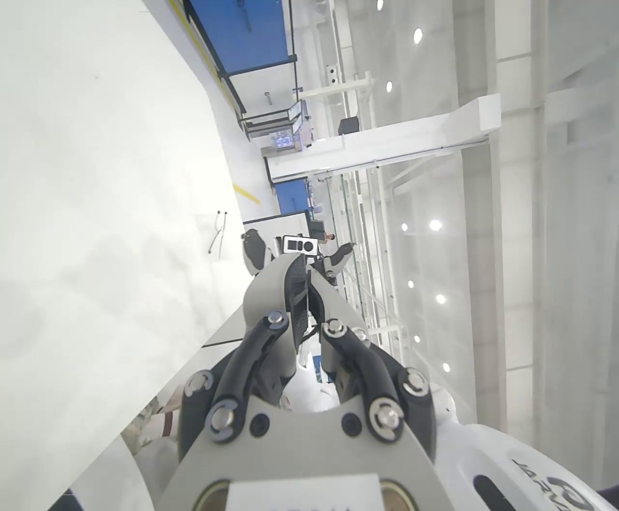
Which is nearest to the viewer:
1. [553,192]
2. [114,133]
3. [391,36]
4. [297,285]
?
[297,285]

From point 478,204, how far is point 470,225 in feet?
0.966

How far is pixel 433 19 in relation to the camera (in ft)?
9.187

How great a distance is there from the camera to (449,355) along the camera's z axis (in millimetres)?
3707

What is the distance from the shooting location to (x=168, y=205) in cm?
33.5

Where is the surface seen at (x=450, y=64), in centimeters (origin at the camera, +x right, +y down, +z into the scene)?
(188.9, -251.3, 277.6)

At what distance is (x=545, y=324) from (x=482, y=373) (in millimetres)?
1147

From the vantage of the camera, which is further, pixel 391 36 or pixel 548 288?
pixel 391 36

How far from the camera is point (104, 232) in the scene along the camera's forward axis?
0.221 metres

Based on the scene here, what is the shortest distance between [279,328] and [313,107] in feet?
14.884

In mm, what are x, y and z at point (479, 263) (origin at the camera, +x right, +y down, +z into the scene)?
(2486, 57, 3045)

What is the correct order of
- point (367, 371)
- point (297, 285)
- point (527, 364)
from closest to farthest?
1. point (367, 371)
2. point (297, 285)
3. point (527, 364)

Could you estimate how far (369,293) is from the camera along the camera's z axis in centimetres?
488.6

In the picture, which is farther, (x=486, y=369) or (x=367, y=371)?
(x=486, y=369)

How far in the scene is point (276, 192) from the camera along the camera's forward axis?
3510 millimetres

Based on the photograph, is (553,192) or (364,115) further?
(364,115)

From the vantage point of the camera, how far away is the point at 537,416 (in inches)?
115.46

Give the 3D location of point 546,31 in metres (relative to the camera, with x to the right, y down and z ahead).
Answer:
(2.543, -2.400, 2.268)

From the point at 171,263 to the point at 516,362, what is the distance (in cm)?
417.8

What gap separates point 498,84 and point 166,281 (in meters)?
3.774

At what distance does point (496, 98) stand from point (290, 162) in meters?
2.487

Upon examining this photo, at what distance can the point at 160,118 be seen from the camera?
0.355 m

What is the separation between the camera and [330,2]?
10.993ft
